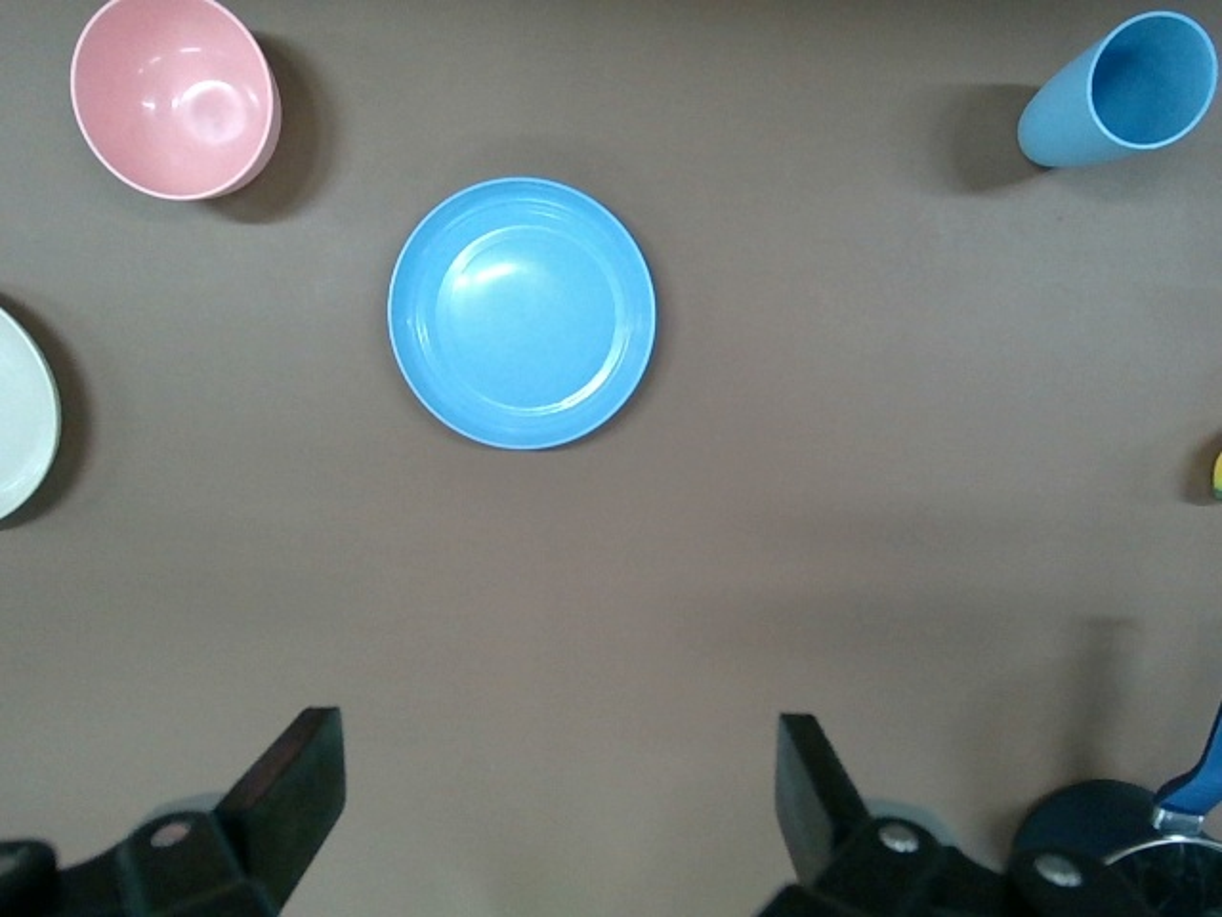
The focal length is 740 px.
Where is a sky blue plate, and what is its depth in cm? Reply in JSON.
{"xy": [522, 314], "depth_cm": 56.6}
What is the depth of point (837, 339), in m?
0.573
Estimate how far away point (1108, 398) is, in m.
0.580
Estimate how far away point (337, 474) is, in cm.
59.1
